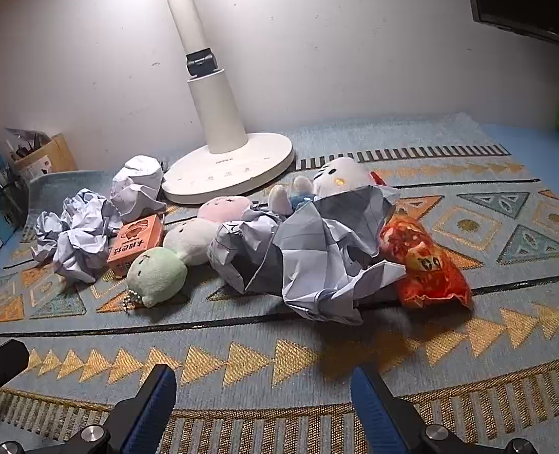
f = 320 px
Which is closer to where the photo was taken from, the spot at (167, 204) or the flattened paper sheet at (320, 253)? the flattened paper sheet at (320, 253)
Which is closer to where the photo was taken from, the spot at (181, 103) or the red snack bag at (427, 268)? the red snack bag at (427, 268)
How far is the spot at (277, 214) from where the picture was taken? approx. 20.8 cm
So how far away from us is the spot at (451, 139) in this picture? approx. 33.9 cm
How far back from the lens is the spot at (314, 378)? approx. 14.0 cm
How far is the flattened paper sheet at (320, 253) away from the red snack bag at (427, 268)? approx. 5.8 cm
